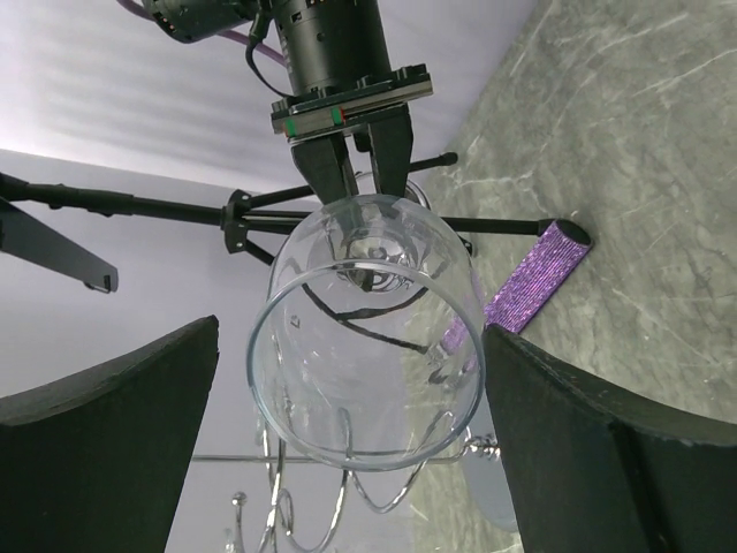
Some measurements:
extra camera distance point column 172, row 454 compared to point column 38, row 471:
4.7 cm
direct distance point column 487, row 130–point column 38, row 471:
57.4 cm
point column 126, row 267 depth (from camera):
70.0 cm
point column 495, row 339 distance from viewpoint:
13.4 cm
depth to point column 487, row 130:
56.1 cm
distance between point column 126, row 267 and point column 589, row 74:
66.9 cm
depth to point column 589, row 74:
39.7 cm
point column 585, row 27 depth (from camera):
40.8 cm
